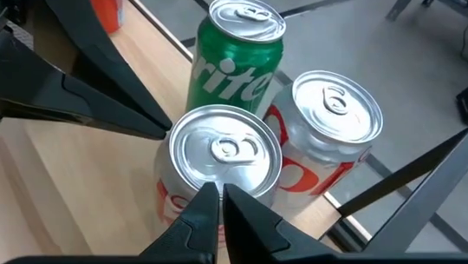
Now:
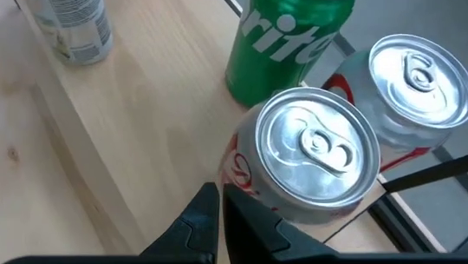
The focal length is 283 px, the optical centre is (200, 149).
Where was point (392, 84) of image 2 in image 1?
[313, 110]
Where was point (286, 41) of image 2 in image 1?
[230, 81]
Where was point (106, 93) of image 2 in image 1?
[69, 139]
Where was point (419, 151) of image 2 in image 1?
[347, 165]
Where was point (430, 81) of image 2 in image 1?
[344, 106]
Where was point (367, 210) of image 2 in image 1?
[327, 234]
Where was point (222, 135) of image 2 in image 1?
hidden
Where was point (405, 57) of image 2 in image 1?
[323, 89]
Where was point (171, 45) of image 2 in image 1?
hidden
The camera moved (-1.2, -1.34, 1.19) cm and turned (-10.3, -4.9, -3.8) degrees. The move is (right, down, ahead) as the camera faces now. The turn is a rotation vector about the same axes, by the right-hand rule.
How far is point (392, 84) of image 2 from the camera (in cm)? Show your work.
Same point in image 1: (313, 110)
Lens distortion: small
With the camera's turn undone = (313, 110) rotated by (10.3, 4.9, 3.8) degrees = (352, 63)
Disparity in x = 352 − 392 = -40 px
Pixels from centre = 352 − 200 = 152 px
Depth = (focal length × move right − pixels from centre × move ahead) ÷ disparity = (283 × (-1.2) − 152 × 1.19) ÷ (-40) = (-339.6 − 180.88) ÷ (-40) = -520.48 ÷ (-40) = 13.0 cm
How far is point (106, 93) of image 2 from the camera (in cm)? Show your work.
Same point in image 1: (69, 139)
Lens distortion: small
With the camera's turn undone = (69, 139) rotated by (10.3, 4.9, 3.8) degrees = (97, 81)
Disparity in y = 81 − 93 = -12 px
Pixels from centre = 81 − 149 = -68 px
Depth = (focal length × move down − pixels from centre × move ahead) ÷ disparity = (283 × (-1.34) − (-68) × 1.19) ÷ (-12) = (-379.22 − (-80.92)) ÷ (-12) = -298.3 ÷ (-12) = 24.9 cm
